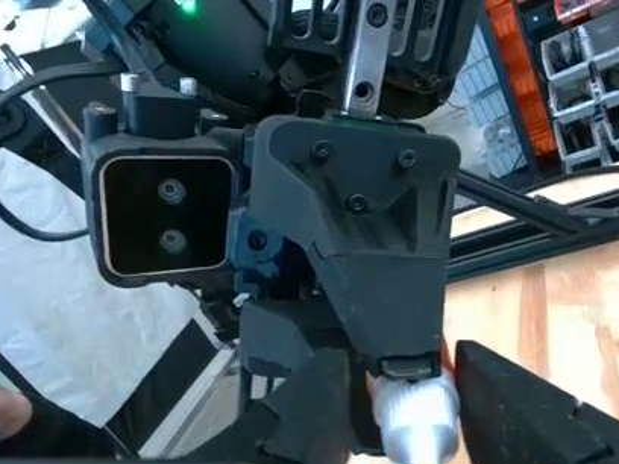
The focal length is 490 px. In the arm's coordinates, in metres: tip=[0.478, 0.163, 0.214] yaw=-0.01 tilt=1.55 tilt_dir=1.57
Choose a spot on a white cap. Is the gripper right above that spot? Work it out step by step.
White cap: at (413, 425)
Where the gripper would land: (402, 358)
Gap right in the image ≈ -0.001 m
Gap up in the image ≈ -0.020 m
Image right, in the arm's axes = (cos(yaw), sin(yaw)) = (cos(-0.01), sin(-0.01)) = (1.000, -0.010)
Image up, in the arm's axes = (-sin(yaw), cos(yaw)) = (0.010, 1.000)
Move = gap right * image right + gap up * image up = -0.001 * (1.000, -0.010) + (-0.020) * (0.010, 1.000) = (-0.001, -0.020) m
New position = tip + move = (0.478, 0.163) + (-0.001, -0.020) = (0.477, 0.143) m
Distance to move = sqrt((-0.001)^2 + (-0.020)^2) = 0.02002 m
Lined up (within 0.02 m)? 0.02002 >= 0.02, so no
